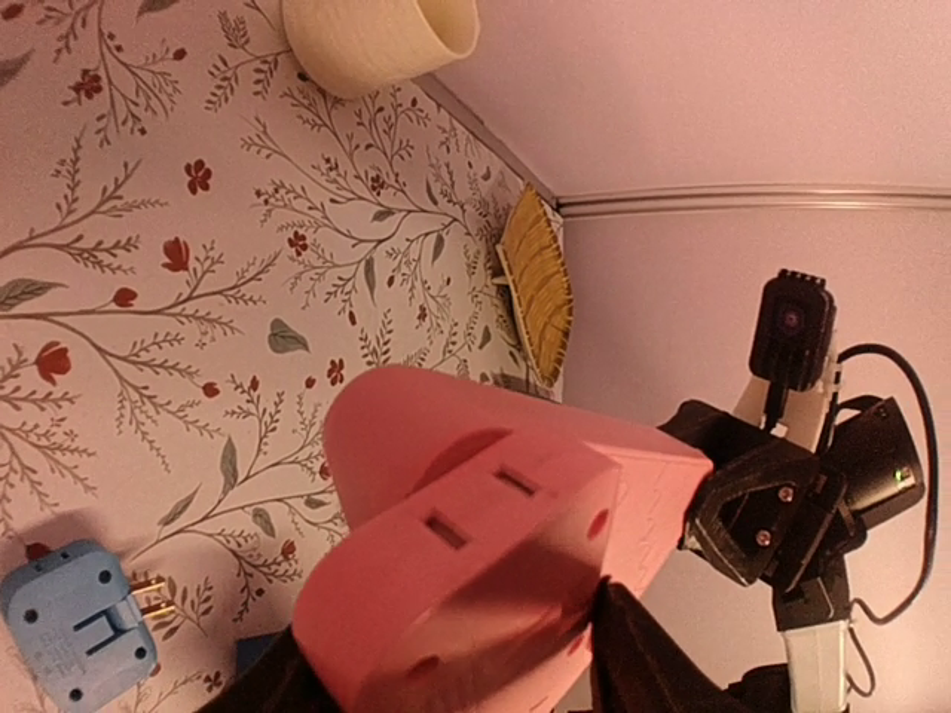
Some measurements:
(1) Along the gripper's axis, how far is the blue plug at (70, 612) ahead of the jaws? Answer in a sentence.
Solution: The remaining forward travel before the fingers are even with the blue plug at (70, 612) is 1.2 centimetres.
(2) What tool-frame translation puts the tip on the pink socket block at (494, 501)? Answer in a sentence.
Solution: To land the fingertips on the pink socket block at (494, 501), translate the gripper 0.3 centimetres to the right, 4.2 centimetres up and 1.4 centimetres back.
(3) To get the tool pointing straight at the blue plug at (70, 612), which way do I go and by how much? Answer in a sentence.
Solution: To face the blue plug at (70, 612) head-on, the hand should translate 14.9 centimetres to the left and 5.6 centimetres down.
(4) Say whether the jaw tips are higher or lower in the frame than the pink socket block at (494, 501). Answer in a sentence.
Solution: The jaw tips are lower in the frame.
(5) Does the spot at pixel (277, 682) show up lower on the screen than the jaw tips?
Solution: Yes.
